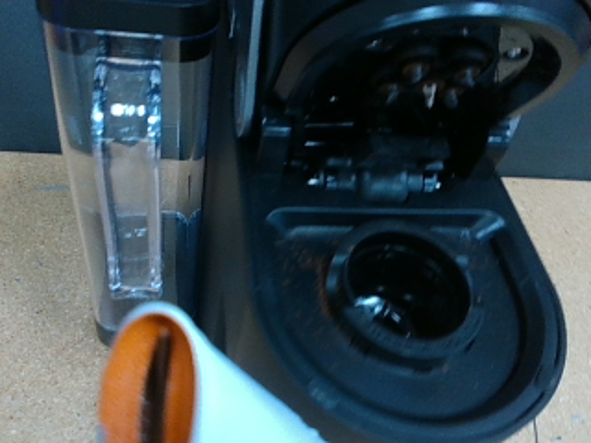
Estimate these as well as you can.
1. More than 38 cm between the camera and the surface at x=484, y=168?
nope
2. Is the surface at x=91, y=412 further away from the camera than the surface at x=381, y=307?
yep
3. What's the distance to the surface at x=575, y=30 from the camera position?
16.5 cm
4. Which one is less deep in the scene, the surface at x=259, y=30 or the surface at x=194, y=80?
the surface at x=259, y=30
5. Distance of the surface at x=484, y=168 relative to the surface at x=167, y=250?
21.3 cm
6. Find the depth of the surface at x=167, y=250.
37.0 cm
